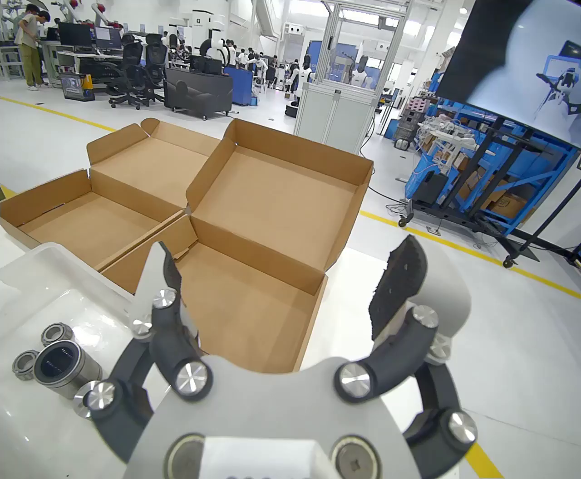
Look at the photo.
Q1. depth from camera for the spot at pixel x=116, y=78
A. 1.68 m B. 3.25 m
A1. B

Q2. If I'm looking through this camera, how far away is the spot at pixel x=251, y=74?
A. 43.33 m B. 20.37 m C. 4.50 m D. 9.58 m
A2. C

Q3. From the camera's point of view, which is nearer: the spot at pixel x=337, y=126 or the spot at pixel x=128, y=136?
A. the spot at pixel x=128, y=136 B. the spot at pixel x=337, y=126
A3. A

Q4. Is the spot at pixel x=147, y=90 in excess of 2.1 m from the lens?
A. No B. Yes
A4. B

Q5. Between the spot at pixel x=128, y=136 and the spot at pixel x=325, y=106, how far is it?
A. 4.05 m B. 2.61 m
A5. B

